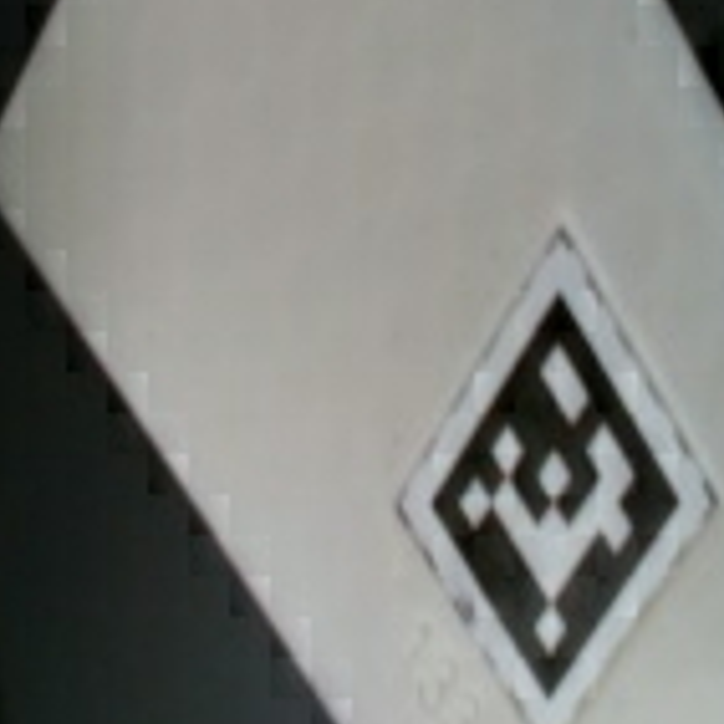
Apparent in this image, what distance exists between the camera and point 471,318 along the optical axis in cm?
8.7

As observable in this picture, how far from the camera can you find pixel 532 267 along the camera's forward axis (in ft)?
0.283

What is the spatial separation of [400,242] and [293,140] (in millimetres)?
13

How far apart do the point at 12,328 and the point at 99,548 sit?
2.04 inches

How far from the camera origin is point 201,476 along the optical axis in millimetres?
91

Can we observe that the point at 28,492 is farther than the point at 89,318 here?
Yes

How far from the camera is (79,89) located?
0.084 m

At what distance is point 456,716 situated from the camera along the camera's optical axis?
0.095 m

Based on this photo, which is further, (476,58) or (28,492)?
(28,492)

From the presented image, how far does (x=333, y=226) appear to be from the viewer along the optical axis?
8.6cm

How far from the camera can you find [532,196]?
0.279 ft

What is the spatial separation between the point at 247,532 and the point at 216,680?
8.39 inches

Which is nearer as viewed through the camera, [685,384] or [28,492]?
[685,384]

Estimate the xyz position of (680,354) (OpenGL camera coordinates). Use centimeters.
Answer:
(3.4, 0.1, -8.7)

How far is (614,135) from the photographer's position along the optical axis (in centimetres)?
8.4

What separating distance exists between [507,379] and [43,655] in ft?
0.827

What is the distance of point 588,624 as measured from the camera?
0.306 feet

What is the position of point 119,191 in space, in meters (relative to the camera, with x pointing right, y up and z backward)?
(-0.026, 0.010, -0.086)

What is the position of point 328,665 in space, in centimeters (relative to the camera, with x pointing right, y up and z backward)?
(-0.4, -2.0, -9.4)

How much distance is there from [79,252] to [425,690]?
0.048 m
